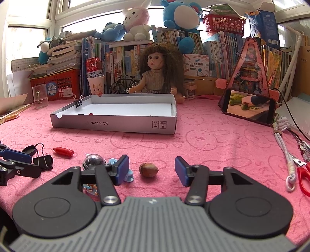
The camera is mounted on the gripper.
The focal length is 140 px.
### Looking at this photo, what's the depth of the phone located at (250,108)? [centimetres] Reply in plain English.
Along the camera's viewing axis, the phone located at (250,108) is 34.6 centimetres out.

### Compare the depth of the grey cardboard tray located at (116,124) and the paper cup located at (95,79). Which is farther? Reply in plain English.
In this photo, of the grey cardboard tray located at (116,124) and the paper cup located at (95,79), the more distant one is the paper cup.

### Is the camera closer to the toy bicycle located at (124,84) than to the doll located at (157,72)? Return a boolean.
False

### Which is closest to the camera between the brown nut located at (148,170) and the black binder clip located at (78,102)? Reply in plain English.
In this photo, of the brown nut located at (148,170) and the black binder clip located at (78,102), the one closer to the camera is the brown nut.

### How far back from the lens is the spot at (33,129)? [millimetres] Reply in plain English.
The distance between the lens and the spot at (33,129) is 292 millimetres.

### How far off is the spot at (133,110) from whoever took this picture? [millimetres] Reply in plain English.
The camera is separated from the spot at (133,110) by 415 millimetres.

